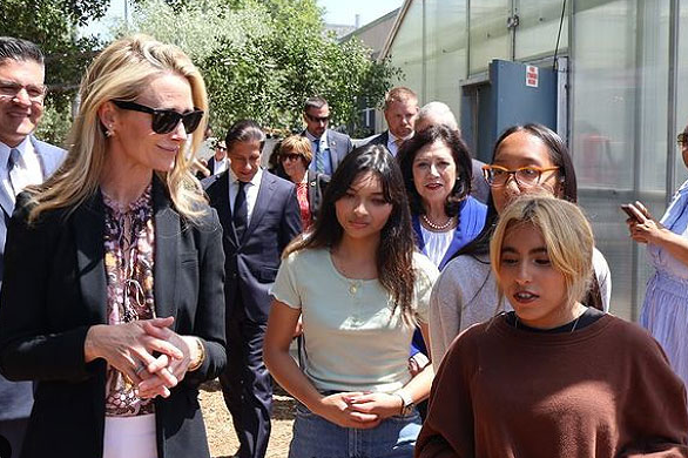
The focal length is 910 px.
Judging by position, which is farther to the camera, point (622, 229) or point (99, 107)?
point (622, 229)

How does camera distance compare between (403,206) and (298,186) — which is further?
(298,186)

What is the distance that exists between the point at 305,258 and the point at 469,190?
1.07 meters

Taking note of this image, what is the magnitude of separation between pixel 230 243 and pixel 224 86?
9.36m

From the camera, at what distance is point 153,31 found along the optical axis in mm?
32790

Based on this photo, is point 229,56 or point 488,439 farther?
point 229,56

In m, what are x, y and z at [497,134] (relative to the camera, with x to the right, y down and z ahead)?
(1.36, -0.84, 8.06)

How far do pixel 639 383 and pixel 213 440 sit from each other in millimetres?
4922

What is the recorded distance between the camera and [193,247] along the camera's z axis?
2.36 metres

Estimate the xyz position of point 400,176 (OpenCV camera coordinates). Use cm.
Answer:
(21, -19, 333)

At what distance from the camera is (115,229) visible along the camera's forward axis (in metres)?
2.30

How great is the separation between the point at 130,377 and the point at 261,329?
3.93m

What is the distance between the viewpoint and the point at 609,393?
83.7 inches

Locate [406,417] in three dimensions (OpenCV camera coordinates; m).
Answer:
(0.22, 0.66, 3.17)

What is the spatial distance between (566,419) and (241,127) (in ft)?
14.8

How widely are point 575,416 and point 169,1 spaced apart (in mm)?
11149

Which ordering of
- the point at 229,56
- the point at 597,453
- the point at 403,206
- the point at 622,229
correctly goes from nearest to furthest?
1. the point at 597,453
2. the point at 403,206
3. the point at 622,229
4. the point at 229,56

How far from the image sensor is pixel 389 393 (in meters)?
3.12

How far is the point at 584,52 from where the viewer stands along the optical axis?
824 centimetres

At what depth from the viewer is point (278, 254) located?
20.2 ft

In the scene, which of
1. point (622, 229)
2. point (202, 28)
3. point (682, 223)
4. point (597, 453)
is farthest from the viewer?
point (202, 28)

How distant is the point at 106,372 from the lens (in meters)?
2.22

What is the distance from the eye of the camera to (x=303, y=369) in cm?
330
